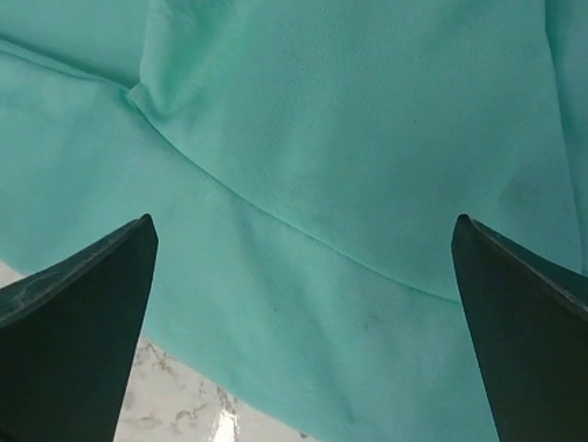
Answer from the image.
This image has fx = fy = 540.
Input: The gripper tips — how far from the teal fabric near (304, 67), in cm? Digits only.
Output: 8.0
